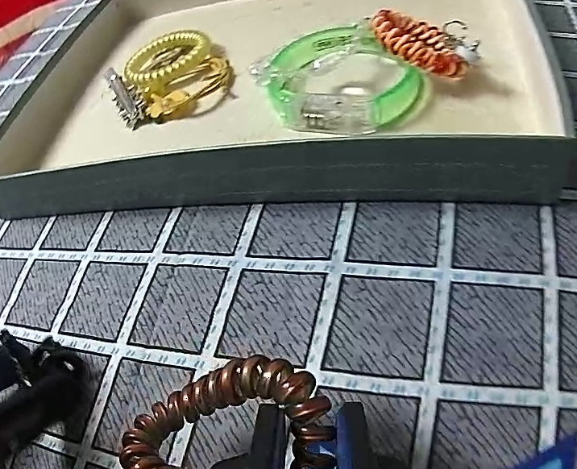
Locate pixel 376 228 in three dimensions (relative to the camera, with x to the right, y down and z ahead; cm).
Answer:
(3.4, -0.3, 18.8)

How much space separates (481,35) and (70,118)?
0.26 metres

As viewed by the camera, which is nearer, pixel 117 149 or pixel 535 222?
pixel 535 222

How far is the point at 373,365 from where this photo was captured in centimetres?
15.6

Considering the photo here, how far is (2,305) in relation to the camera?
218 mm

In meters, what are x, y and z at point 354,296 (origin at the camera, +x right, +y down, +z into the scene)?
(0.023, 0.022, 0.173)

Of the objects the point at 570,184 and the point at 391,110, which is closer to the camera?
the point at 570,184

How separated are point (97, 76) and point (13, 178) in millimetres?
133

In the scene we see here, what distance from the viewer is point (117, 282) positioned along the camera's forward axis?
206mm

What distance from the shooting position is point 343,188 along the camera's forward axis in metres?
0.19

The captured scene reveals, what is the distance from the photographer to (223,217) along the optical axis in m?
0.21

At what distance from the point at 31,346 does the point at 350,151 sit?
0.16m

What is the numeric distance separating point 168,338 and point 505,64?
210 mm

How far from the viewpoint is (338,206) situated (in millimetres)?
200

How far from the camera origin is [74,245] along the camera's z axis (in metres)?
0.23

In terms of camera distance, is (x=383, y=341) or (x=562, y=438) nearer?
(x=562, y=438)

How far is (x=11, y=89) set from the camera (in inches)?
14.46

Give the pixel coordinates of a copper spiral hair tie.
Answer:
(222, 423)
